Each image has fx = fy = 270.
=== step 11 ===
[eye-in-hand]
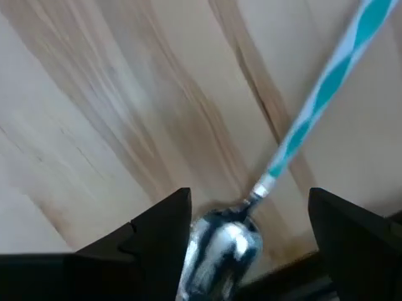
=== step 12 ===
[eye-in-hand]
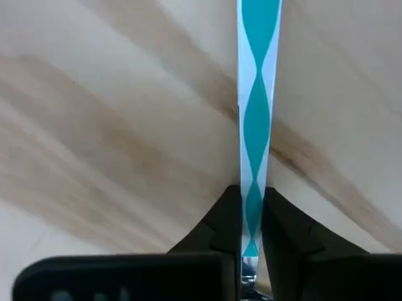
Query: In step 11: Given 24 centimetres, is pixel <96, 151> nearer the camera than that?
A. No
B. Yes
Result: B. Yes
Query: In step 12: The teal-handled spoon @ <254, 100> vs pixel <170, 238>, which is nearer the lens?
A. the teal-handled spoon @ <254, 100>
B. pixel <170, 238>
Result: A. the teal-handled spoon @ <254, 100>
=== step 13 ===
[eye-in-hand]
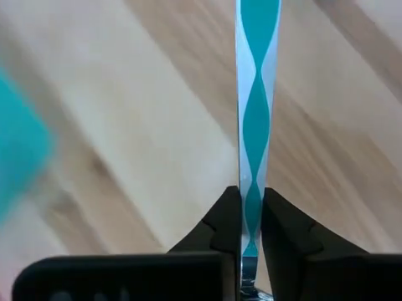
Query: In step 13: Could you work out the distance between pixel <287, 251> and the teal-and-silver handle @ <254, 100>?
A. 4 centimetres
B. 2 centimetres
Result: A. 4 centimetres
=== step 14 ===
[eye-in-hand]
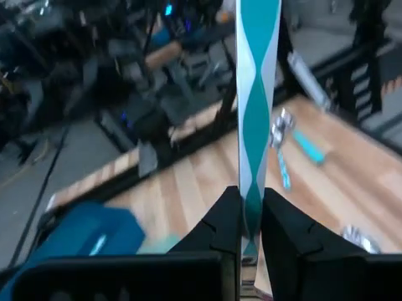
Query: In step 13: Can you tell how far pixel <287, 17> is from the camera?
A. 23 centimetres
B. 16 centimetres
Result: B. 16 centimetres
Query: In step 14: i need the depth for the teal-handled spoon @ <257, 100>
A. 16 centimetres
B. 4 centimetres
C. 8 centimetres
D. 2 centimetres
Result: C. 8 centimetres
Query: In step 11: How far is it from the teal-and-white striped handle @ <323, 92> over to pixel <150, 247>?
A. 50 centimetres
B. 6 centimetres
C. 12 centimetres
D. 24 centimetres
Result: C. 12 centimetres
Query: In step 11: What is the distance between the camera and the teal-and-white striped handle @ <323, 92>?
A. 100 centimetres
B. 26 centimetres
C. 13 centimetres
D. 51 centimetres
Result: C. 13 centimetres
